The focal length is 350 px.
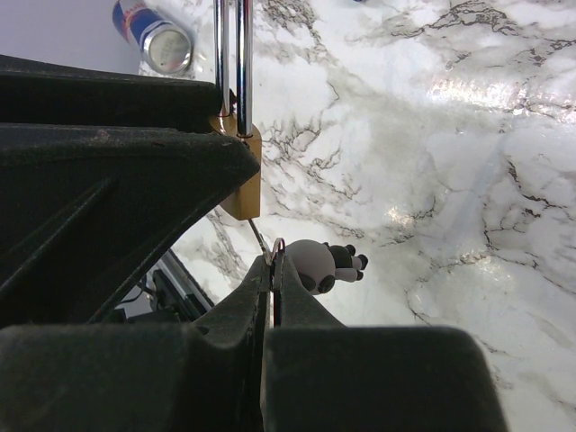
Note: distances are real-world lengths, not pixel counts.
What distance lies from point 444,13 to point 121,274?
0.198m

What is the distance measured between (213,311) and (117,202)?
36mm

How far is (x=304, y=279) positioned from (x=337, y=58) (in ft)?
0.546

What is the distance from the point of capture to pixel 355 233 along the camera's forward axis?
0.788ft

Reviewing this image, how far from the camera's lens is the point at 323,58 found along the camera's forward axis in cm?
24.9

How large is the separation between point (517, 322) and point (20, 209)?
0.655 ft

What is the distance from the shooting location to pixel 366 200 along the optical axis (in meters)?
0.231

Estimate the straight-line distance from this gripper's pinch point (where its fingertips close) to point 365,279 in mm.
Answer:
106

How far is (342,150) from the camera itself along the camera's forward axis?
24.3 centimetres

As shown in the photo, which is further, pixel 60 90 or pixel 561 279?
pixel 561 279

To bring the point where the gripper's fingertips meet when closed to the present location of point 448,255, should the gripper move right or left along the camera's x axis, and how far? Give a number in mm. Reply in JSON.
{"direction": "right", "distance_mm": 93}

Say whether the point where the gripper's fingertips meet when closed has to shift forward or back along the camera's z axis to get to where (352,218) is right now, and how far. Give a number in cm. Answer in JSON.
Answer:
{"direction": "forward", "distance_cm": 9.2}

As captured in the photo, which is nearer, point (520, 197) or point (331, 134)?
point (520, 197)

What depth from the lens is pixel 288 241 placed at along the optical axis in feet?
0.960

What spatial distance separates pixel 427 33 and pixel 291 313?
7.06 inches

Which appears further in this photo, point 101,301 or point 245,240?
point 245,240

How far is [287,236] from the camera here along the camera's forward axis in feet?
0.963

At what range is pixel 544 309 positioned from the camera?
16.1 cm

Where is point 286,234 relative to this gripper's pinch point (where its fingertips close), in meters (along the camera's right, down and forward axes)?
(0.003, -0.006, 0.145)

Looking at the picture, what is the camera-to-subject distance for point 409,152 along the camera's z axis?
0.673 ft

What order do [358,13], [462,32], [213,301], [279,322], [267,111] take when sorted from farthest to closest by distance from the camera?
[213,301] > [267,111] > [358,13] > [462,32] > [279,322]

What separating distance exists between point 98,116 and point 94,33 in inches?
20.37

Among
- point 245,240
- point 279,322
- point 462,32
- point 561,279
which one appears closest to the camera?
point 279,322

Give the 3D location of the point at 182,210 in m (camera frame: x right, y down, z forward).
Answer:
(-0.028, -0.002, 0.092)

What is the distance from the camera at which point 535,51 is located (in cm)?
15.6

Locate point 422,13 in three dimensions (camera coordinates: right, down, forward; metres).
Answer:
(0.073, -0.113, 0.193)

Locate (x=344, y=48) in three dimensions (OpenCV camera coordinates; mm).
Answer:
(36, -114, 235)
